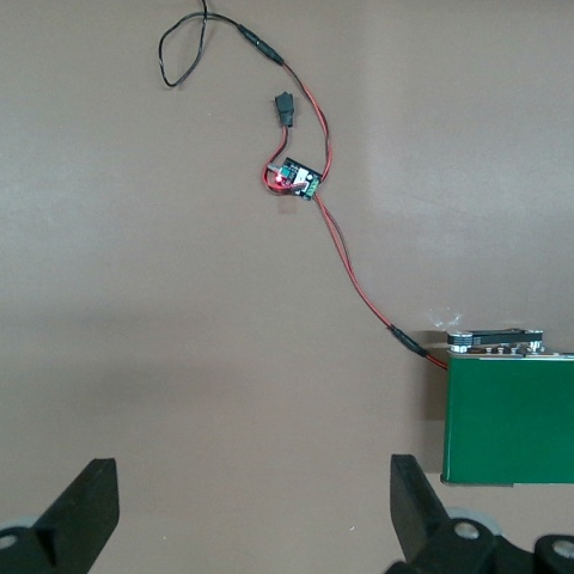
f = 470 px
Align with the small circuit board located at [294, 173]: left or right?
Right.

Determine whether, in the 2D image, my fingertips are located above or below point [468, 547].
Above.

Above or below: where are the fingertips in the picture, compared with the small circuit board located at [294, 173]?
Below.

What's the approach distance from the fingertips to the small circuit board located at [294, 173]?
Approximately 411 mm.

